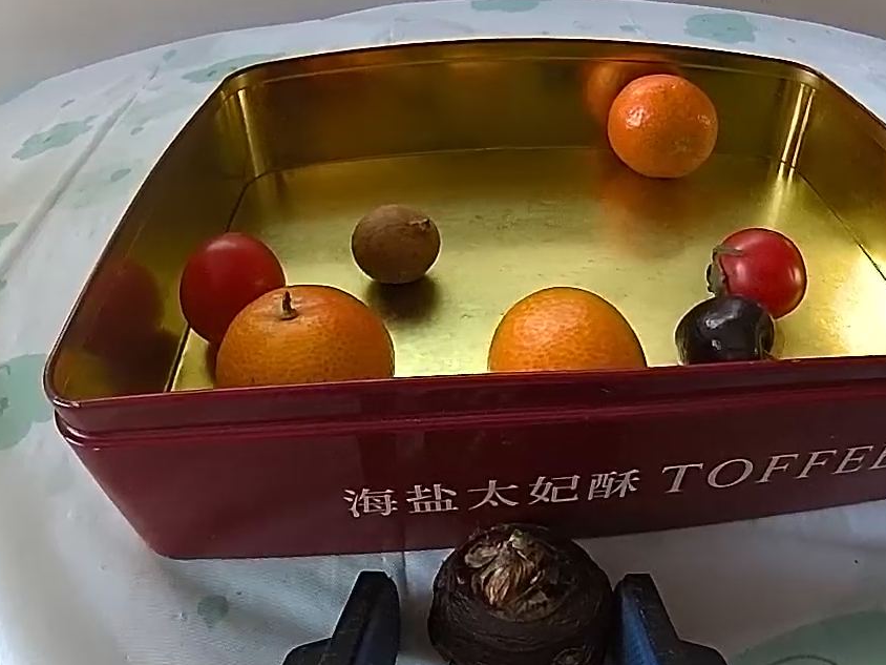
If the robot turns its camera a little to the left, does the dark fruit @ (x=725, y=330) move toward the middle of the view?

No.

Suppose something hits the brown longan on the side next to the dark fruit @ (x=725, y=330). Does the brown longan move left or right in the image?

Left.

